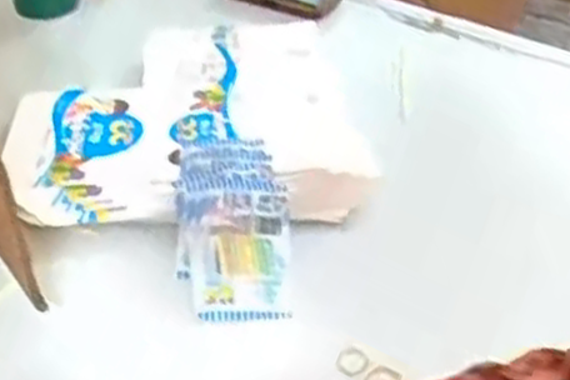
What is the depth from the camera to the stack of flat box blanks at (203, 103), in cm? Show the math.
Opposite edges: (2, 152), (372, 149)
Physical size parallel to the image plane ≈ 31.4 cm
Size in the image = √((372 − 2)² + (152 − 149)²) = 370 px
Focal length ≈ 930 px
Depth = focal length × physical size / size in the image = 930 × 31.4 / 370 = 78.9 cm
